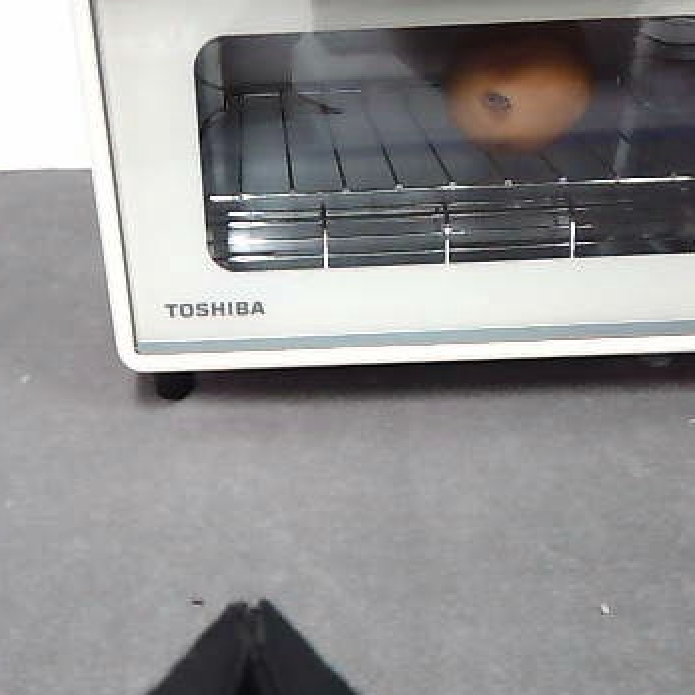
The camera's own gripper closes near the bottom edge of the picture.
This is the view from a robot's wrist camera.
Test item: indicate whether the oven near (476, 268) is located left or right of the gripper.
right

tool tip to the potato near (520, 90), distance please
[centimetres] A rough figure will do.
Looks like 28 cm.

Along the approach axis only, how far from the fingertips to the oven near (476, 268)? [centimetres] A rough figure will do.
Approx. 27 cm.

